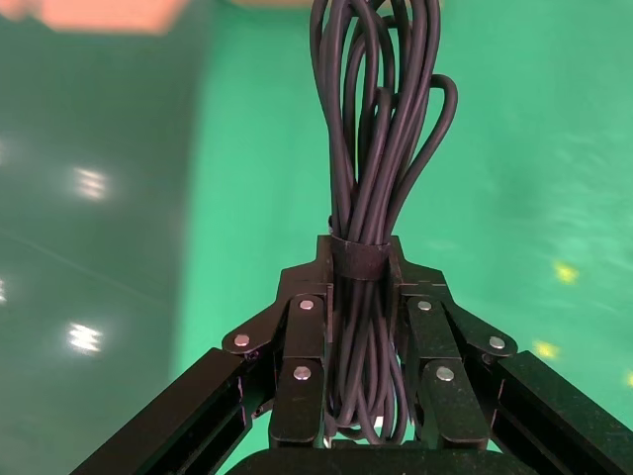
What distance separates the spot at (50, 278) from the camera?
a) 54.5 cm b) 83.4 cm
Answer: a)
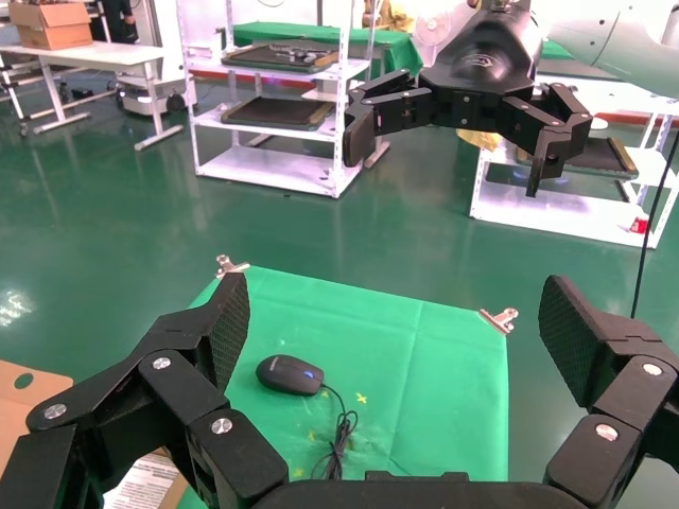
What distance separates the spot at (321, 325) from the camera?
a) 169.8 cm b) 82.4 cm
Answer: b)
